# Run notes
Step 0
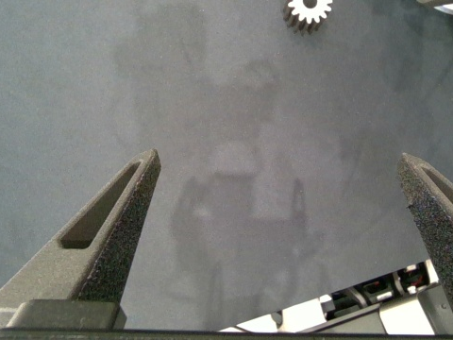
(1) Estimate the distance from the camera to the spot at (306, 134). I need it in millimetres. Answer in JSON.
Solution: {"answer_mm": 307}
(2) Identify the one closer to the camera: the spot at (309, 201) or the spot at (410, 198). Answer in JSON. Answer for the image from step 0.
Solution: {"answer": "spot at (410, 198)"}
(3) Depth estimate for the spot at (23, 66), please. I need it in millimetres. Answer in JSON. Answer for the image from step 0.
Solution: {"answer_mm": 302}
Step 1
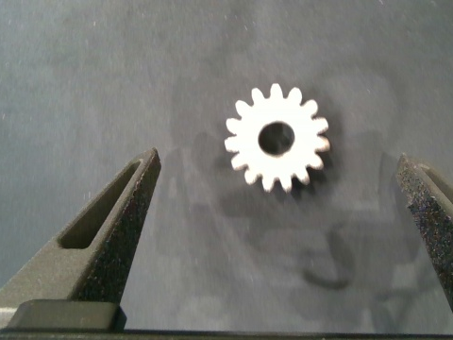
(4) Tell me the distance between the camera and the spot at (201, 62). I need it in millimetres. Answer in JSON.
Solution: {"answer_mm": 146}
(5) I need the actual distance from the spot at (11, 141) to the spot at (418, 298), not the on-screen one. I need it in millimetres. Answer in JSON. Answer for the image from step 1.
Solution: {"answer_mm": 226}
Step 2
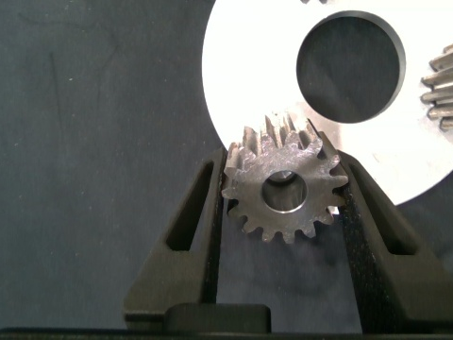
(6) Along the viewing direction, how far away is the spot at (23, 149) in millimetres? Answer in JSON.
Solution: {"answer_mm": 164}
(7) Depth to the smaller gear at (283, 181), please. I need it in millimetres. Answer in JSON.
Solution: {"answer_mm": 115}
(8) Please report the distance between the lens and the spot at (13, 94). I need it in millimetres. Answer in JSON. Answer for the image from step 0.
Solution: {"answer_mm": 302}
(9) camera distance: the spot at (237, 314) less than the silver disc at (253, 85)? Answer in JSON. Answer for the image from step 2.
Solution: {"answer": true}
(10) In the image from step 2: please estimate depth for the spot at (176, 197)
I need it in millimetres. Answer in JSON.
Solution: {"answer_mm": 160}
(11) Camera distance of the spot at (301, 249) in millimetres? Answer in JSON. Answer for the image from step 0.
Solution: {"answer_mm": 310}
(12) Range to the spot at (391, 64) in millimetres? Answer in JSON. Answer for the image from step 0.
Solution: {"answer_mm": 306}
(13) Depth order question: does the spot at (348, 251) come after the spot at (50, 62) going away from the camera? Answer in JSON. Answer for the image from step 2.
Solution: {"answer": false}
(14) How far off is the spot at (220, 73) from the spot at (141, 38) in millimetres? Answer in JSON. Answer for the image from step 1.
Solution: {"answer_mm": 41}
